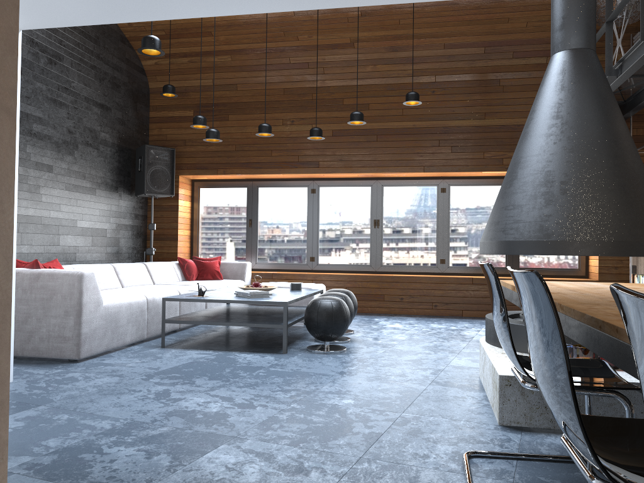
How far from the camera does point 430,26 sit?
23.4 ft

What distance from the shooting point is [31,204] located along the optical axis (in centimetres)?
597

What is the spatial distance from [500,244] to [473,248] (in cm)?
455

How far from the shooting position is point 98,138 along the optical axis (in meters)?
7.17

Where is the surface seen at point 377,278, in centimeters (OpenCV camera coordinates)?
(76, 53, 775)

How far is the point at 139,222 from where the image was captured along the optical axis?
8.21 m

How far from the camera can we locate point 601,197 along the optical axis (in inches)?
128

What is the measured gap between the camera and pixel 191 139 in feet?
27.3

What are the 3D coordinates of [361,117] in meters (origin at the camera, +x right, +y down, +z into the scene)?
(0.43, -1.34, 6.12)

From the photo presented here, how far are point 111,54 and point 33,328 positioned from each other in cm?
456

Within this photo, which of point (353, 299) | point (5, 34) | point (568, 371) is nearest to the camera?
point (568, 371)

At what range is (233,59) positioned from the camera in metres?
7.96

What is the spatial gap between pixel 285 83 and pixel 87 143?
283 cm

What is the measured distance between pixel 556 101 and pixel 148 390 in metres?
3.13

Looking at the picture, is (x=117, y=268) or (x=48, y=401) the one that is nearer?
(x=48, y=401)

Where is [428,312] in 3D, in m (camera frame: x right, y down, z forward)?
(1.45, 0.99, 7.60)

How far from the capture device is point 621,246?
124 inches

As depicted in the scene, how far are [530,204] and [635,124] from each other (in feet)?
15.7

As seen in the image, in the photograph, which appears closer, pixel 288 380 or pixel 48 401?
pixel 48 401

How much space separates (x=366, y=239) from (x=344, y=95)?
2097mm

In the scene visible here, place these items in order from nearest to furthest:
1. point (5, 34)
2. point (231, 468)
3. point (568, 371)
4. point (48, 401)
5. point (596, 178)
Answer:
point (568, 371) < point (5, 34) < point (231, 468) < point (48, 401) < point (596, 178)

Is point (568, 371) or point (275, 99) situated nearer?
point (568, 371)

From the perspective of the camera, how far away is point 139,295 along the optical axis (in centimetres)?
503
